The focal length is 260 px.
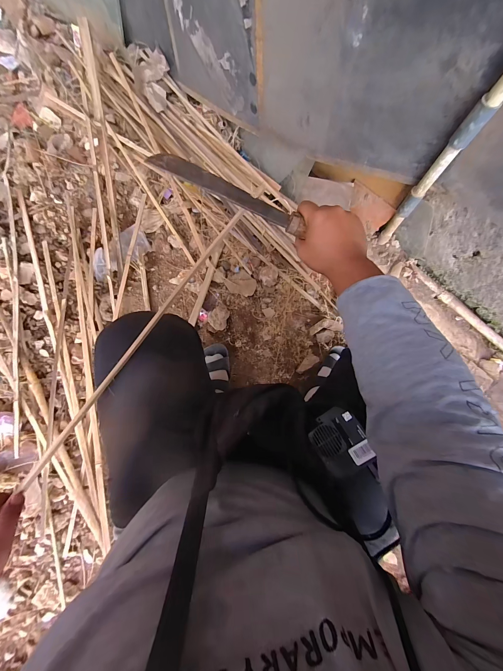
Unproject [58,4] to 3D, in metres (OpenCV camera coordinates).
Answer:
(-0.719, -1.230, 0.961)

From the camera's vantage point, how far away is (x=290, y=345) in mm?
795

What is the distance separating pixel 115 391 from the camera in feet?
1.241

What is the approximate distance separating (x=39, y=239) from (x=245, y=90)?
0.769 m

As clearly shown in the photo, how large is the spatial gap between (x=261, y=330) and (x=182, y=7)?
2.950ft

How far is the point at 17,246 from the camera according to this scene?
0.821 m

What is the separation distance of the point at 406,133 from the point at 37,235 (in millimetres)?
1066

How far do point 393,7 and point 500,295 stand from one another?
64.3 centimetres

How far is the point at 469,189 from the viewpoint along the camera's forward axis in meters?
0.550

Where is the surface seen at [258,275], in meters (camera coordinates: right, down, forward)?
(0.021, -0.192, 0.821)

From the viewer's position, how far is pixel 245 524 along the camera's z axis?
0.256m

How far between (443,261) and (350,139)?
413 mm

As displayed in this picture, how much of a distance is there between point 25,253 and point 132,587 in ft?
3.259

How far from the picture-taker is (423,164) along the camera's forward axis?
0.567 m

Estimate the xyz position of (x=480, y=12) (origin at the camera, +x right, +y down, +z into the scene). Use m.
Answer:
(0.322, -0.453, 0.363)

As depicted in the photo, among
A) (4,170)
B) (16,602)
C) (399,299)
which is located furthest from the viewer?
(4,170)

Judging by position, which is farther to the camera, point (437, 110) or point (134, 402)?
point (437, 110)

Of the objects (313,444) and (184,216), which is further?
(184,216)

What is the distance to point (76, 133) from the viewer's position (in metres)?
0.933

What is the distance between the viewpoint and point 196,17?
0.668m

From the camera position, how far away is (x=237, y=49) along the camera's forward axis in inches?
24.72

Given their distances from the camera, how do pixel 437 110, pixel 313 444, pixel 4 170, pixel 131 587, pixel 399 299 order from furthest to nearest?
pixel 4 170 > pixel 437 110 > pixel 313 444 > pixel 399 299 > pixel 131 587
